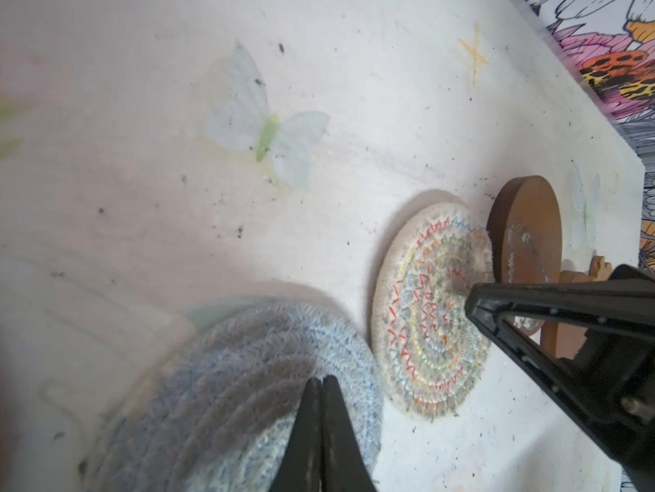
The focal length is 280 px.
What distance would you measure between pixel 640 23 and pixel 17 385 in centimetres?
46.5

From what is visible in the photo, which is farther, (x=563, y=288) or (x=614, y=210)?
(x=614, y=210)

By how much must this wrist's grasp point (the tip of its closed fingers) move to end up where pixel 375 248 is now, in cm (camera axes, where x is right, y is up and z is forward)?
(2.4, 4.7, 3.2)

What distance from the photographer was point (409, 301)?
13.3cm

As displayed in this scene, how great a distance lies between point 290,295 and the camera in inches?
4.05

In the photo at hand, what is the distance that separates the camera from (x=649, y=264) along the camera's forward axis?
54.3 centimetres

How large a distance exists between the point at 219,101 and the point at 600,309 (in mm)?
162

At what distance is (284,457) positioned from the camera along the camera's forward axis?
6.4 cm

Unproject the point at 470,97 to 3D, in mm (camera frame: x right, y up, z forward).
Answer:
(86, 84, 165)

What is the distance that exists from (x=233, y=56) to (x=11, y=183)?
0.214 feet

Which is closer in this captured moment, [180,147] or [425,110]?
[180,147]

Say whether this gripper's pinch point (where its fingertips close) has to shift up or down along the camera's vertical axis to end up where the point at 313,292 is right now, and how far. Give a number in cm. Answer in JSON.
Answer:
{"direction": "up", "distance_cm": 3.1}

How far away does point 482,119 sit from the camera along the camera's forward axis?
0.17 metres

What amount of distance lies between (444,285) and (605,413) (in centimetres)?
7.8

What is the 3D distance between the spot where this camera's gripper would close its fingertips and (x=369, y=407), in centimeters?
3.6

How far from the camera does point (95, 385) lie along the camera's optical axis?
7.1 cm

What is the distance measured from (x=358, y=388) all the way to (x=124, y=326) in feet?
0.29

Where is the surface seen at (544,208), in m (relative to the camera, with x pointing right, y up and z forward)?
(0.165, 0.027, 0.212)

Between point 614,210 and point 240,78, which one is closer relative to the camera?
point 240,78

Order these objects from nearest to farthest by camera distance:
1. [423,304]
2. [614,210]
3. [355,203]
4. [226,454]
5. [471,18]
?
[226,454] < [355,203] < [423,304] < [471,18] < [614,210]

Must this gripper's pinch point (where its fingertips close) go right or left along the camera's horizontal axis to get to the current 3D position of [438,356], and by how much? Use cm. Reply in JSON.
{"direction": "right", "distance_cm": 6.1}

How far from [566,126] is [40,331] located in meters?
0.38

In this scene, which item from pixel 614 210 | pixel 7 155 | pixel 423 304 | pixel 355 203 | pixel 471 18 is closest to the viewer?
pixel 7 155

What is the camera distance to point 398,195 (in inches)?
5.26

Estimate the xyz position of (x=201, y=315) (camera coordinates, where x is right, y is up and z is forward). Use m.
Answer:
(-0.039, -0.020, 0.085)

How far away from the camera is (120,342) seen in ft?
0.24

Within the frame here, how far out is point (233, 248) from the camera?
0.294ft
